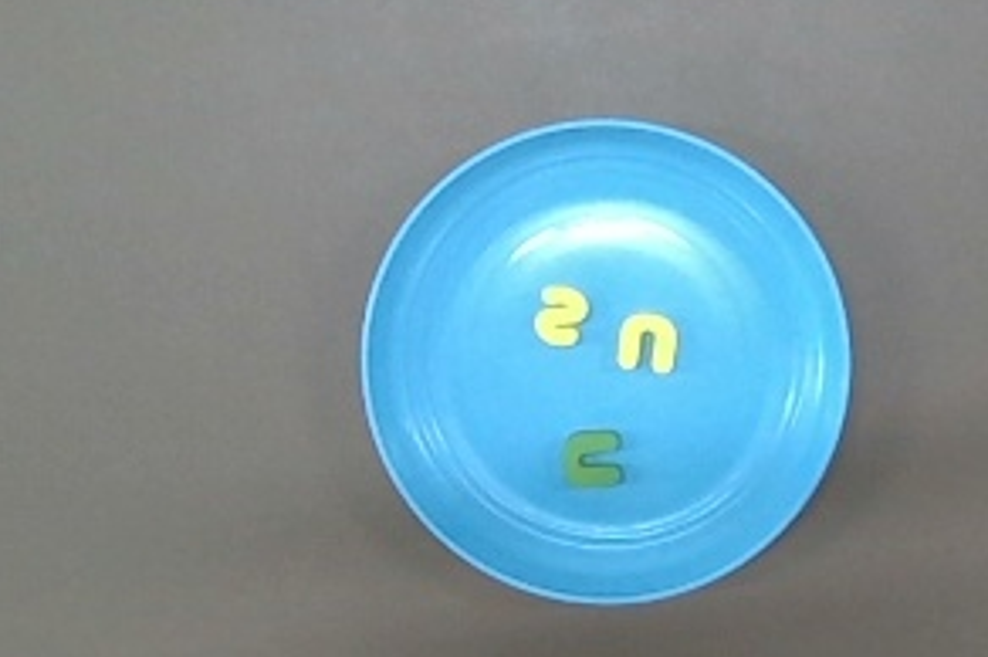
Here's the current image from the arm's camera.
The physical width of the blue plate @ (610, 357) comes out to 19.6 centimetres.
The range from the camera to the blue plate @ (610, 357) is 54.7 centimetres.
